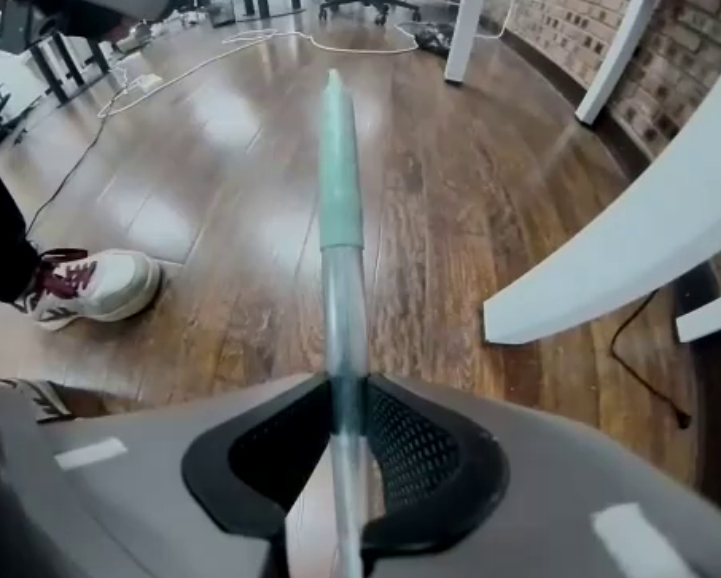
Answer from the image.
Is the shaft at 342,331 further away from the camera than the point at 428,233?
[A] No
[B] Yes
[A]
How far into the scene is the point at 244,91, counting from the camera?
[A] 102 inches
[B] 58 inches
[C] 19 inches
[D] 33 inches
[C]
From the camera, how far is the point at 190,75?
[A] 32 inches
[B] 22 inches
[B]
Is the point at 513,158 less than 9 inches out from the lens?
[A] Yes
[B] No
[B]
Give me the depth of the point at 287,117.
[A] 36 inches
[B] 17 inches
[B]
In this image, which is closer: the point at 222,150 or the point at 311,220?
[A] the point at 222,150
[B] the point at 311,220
[B]
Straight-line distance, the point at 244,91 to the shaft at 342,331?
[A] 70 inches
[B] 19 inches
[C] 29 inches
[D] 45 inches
[C]
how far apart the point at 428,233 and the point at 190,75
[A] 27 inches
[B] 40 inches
[B]
